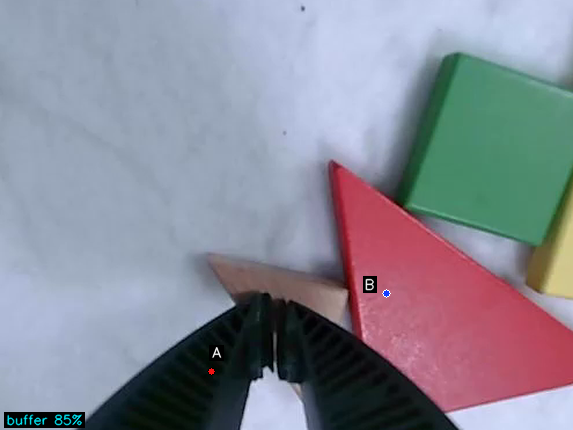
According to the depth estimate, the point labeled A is 98 millimeters from the camera.
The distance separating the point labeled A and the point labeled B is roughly 47 millimeters.
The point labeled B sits 124 millimeters from the camera.
